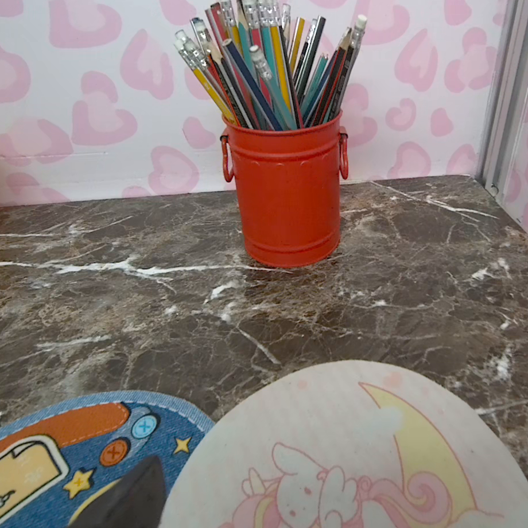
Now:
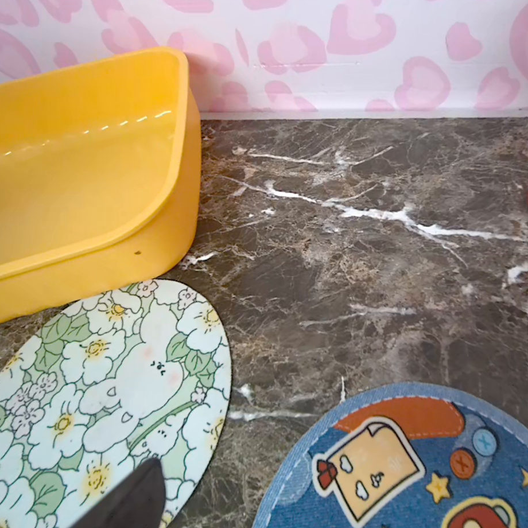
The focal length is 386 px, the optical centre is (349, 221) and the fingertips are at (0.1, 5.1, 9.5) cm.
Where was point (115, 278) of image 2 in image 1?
out of view
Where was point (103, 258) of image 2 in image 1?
out of view
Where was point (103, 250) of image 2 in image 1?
out of view
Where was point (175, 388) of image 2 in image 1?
out of view
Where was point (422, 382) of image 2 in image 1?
[95, 393]
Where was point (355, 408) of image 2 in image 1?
[3, 437]
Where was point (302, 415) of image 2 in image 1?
out of view
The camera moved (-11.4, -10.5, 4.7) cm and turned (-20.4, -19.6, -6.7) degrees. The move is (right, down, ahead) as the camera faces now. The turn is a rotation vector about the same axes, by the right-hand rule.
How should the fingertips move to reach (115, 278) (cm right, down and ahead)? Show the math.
In image 1: out of view, so can't triangulate
Depth: about 29.0 cm
Right of the camera: about -17.6 cm
Down from the camera: about 4.0 cm
Offset = (right, down, depth) - fingertips = (-17.6, 4.0, 29.0) - (0.1, 5.1, 9.5) = (-17.7, -1.1, 19.5) cm
Between the fingers? no
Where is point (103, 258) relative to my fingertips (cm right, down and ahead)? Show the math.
In image 1: out of view, so can't triangulate
Depth: about 26.7 cm
Right of the camera: about -17.0 cm
Down from the camera: about 2.4 cm
Offset = (right, down, depth) - fingertips = (-17.0, 2.4, 26.7) - (0.1, 5.1, 9.5) = (-17.1, -2.7, 17.2) cm
Between the fingers? no
